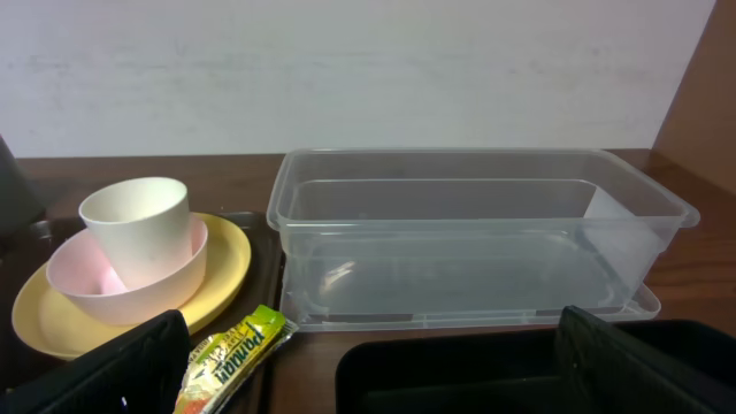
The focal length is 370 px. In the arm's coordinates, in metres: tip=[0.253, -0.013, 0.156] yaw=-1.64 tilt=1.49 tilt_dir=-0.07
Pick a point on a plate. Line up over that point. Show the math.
Plate: at (54, 328)
Going straight down, the gripper lands: below the picture
Error right in the picture ≈ -0.243 m
Error up in the picture ≈ 0.137 m
Picture right, in the arm's axes = (cos(yaw), sin(yaw)) = (cos(-1.64), sin(-1.64)) = (-0.069, -0.998)
Picture up, in the arm's axes = (-sin(yaw), cos(yaw)) = (0.998, -0.069)
Move = error right · picture right + error up · picture up = -0.243 · (-0.069, -0.998) + 0.137 · (0.998, -0.069) = (0.153, 0.233) m
Target = tip + move = (0.253, -0.013) + (0.153, 0.233) = (0.406, 0.220) m
Distance to move = √(0.153² + 0.233²) = 0.279 m
Lined up already (within 0.02 m)? 0.279 ≥ 0.02, so no
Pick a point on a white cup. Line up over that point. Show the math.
White cup: at (136, 201)
Going straight down, the gripper lands: below the picture
Error right in the picture ≈ -0.199 m
Error up in the picture ≈ 0.215 m
Picture right, in the arm's axes = (cos(yaw), sin(yaw)) = (cos(-1.64), sin(-1.64)) = (-0.069, -0.998)
Picture up, in the arm's axes = (-sin(yaw), cos(yaw)) = (0.998, -0.069)
Move = error right · picture right + error up · picture up = -0.199 · (-0.069, -0.998) + 0.215 · (0.998, -0.069) = (0.228, 0.184) m
Target = tip + move = (0.253, -0.013) + (0.228, 0.184) = (0.481, 0.171) m
Distance to move = √(0.228² + 0.184²) = 0.293 m
Lined up already (within 0.02 m)? 0.293 ≥ 0.02, so no
